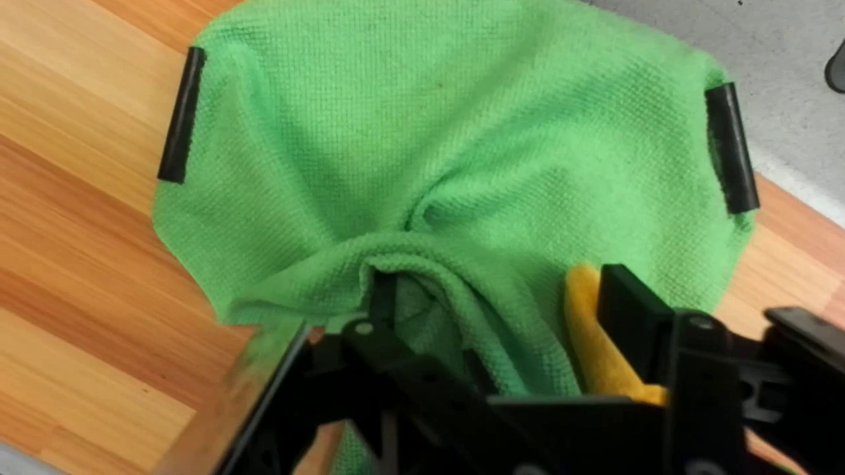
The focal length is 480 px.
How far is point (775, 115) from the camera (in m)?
0.788
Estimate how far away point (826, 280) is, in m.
0.186
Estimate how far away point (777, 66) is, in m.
0.779
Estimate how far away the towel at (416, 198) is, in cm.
17.1
